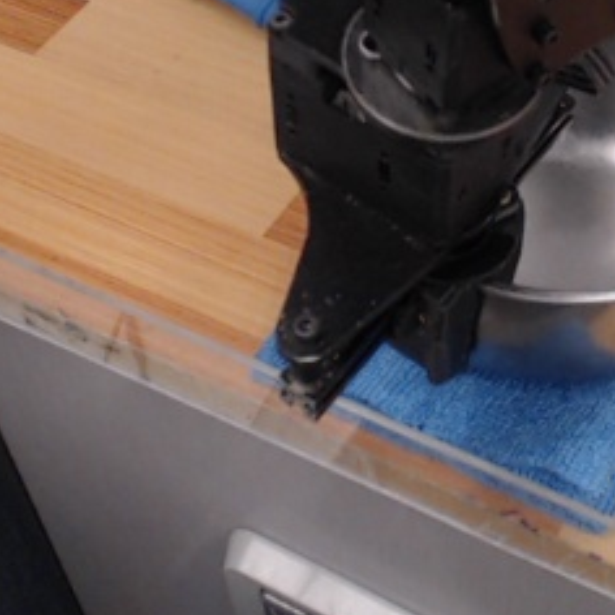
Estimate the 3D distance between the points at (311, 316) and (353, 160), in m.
0.034
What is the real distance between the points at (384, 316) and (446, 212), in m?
0.034
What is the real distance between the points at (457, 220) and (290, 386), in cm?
5.1
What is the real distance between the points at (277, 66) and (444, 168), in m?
0.042
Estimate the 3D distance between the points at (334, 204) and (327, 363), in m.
0.034
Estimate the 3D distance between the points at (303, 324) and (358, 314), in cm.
1.1
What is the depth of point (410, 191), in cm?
32.7
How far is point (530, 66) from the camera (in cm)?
29.0
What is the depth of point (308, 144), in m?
0.340
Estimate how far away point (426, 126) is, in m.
0.299
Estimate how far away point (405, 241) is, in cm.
33.6
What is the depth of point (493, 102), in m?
0.303
